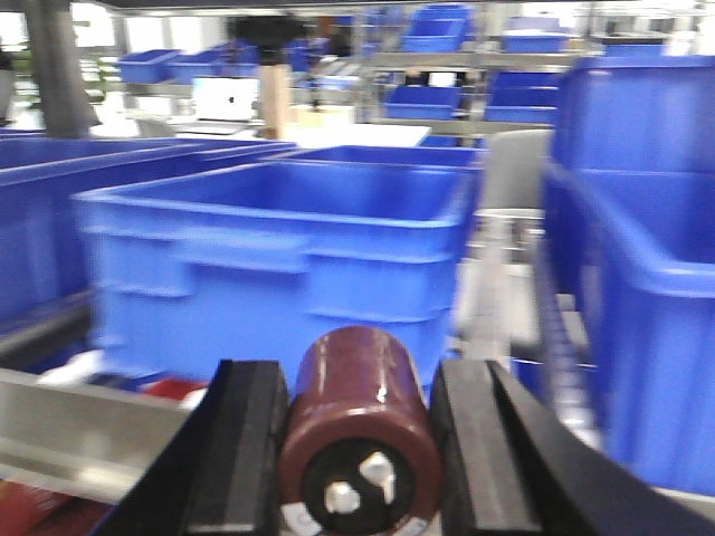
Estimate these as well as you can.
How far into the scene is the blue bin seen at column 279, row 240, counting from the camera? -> about 427 mm
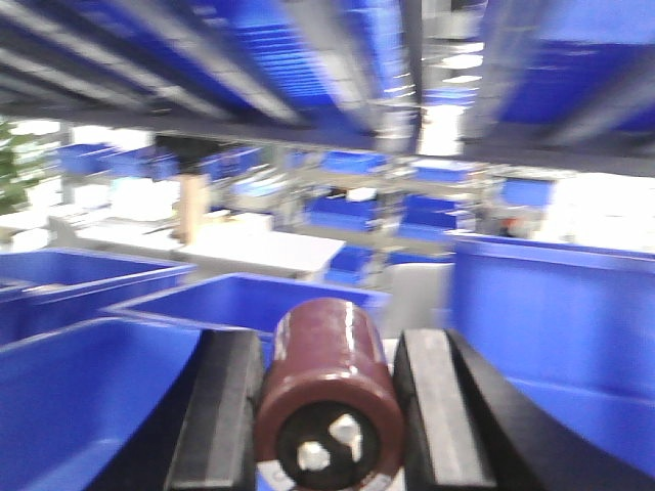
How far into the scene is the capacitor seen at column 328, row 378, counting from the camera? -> about 101 mm
